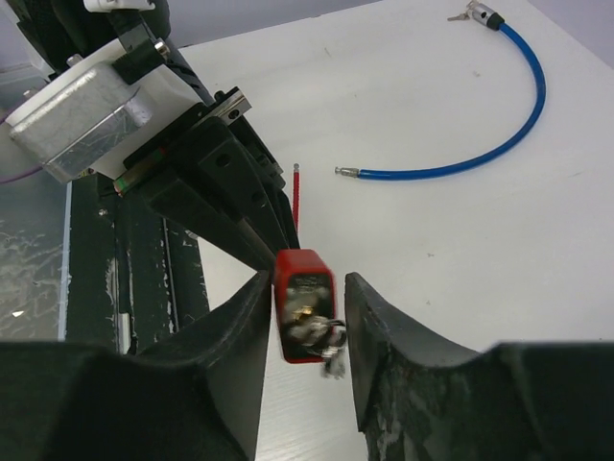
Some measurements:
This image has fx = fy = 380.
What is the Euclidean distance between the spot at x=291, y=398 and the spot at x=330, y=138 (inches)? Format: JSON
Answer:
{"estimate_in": 14.3}
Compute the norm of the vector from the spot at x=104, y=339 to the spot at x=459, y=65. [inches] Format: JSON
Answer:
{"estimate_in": 26.3}
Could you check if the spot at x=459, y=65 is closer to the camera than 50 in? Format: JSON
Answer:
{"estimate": true}
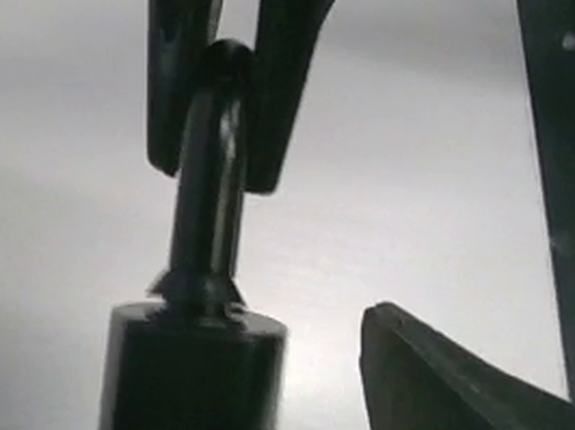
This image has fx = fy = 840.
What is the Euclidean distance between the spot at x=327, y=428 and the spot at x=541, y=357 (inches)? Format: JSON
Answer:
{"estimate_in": 2.8}
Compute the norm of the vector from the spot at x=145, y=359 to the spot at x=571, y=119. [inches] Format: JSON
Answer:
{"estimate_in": 11.2}
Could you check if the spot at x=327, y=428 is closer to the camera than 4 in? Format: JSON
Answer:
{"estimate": false}
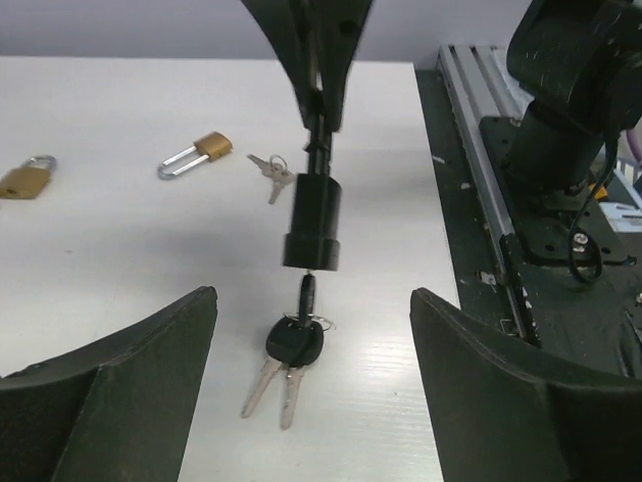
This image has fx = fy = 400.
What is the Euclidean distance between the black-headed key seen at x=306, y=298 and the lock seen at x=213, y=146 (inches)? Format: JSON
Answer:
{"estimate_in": 9.2}
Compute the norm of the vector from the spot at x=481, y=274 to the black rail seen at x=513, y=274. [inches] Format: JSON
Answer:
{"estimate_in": 1.0}
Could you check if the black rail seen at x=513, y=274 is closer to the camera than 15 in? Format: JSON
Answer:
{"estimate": true}
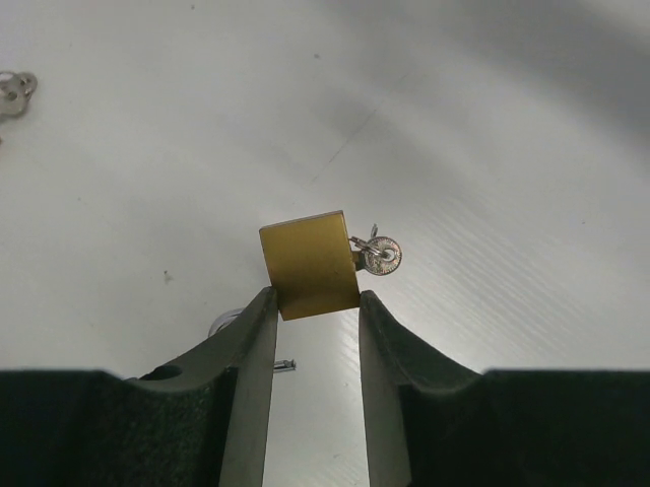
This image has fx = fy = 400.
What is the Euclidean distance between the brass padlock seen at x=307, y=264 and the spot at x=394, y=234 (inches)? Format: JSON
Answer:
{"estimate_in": 4.1}
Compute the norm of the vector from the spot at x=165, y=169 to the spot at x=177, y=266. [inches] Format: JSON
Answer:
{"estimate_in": 2.4}
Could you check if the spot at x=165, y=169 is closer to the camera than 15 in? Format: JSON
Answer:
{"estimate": true}
